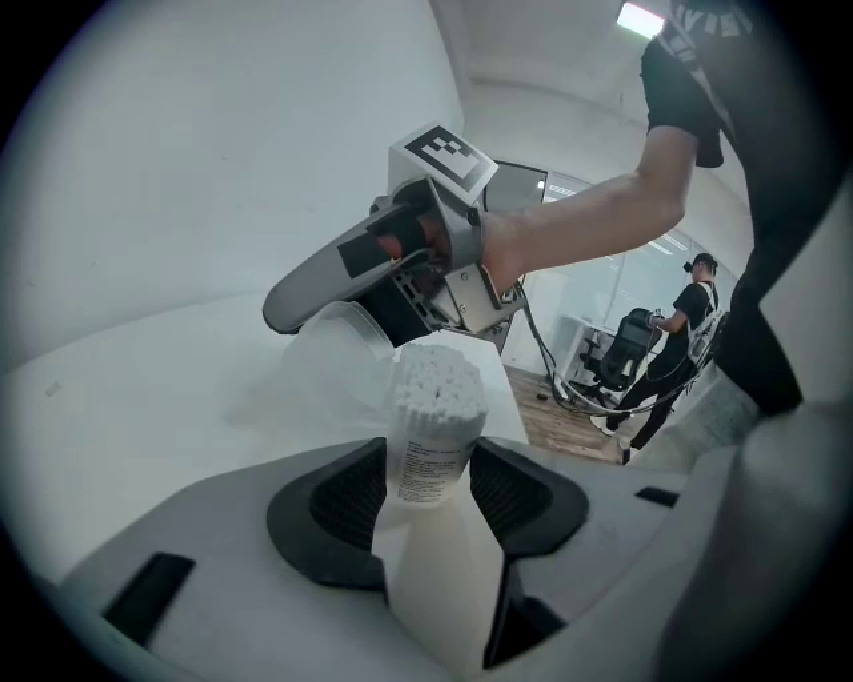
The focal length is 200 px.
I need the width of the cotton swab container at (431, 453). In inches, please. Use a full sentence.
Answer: The width across the cotton swab container at (431, 453) works out to 1.5 in.
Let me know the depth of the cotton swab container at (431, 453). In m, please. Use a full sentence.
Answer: The cotton swab container at (431, 453) appears at a camera distance of 0.076 m.
